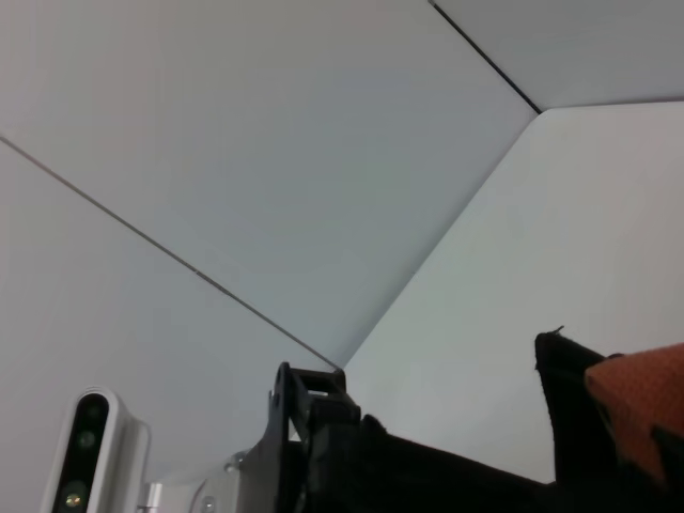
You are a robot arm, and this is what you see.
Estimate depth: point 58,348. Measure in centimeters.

approx. 71 centimeters

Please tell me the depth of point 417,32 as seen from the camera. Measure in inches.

approx. 30 inches

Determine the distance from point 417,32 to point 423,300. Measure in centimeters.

approx. 31 centimeters

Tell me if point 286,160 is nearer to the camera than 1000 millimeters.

yes

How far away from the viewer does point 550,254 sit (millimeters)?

approx. 595 millimeters

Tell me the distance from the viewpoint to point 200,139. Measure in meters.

approx. 0.71 meters

